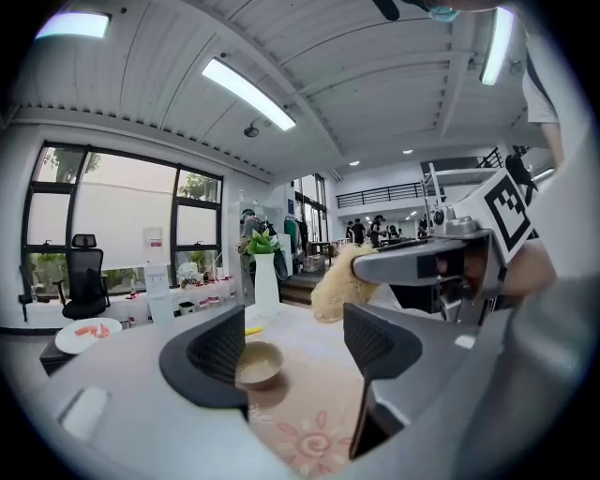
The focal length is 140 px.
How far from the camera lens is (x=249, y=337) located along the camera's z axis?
35.5 cm

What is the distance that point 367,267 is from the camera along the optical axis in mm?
129

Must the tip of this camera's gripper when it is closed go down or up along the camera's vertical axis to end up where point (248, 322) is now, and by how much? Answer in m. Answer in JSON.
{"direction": "down", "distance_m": 0.250}

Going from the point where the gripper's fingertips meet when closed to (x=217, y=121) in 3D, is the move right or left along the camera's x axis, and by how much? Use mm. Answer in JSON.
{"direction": "left", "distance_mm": 1221}

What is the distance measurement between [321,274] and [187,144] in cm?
395.3

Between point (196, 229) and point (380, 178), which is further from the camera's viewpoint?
point (380, 178)

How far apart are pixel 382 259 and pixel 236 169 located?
337.4 centimetres

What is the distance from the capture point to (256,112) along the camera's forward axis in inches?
64.11

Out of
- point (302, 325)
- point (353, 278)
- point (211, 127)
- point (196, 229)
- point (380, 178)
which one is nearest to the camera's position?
point (353, 278)

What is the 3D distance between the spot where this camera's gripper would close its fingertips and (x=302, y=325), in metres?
0.397

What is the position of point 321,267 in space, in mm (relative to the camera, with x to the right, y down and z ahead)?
(723, 891, 3917)

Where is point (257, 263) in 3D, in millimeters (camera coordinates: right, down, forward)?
(-143, 103, 510)

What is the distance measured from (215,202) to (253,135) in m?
1.718

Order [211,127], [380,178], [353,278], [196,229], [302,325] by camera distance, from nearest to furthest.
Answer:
[353,278], [302,325], [211,127], [196,229], [380,178]

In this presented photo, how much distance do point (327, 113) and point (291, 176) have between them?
1835mm

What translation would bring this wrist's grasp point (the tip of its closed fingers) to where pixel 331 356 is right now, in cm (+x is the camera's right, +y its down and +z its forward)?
(7.6, 23.1, 15.7)

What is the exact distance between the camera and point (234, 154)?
8.502 ft

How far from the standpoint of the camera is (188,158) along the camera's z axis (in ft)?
6.566

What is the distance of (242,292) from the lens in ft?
7.641

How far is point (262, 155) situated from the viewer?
2.755 m

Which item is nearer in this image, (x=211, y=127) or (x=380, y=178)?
(x=211, y=127)

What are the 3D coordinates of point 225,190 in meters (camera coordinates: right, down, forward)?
(-1.509, -0.985, 2.768)

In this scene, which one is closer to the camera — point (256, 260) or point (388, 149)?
point (256, 260)

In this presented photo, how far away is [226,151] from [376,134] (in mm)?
2937

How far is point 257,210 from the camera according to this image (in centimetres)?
275.6

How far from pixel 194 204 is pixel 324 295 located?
3.056m

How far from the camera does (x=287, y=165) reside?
10.810 ft
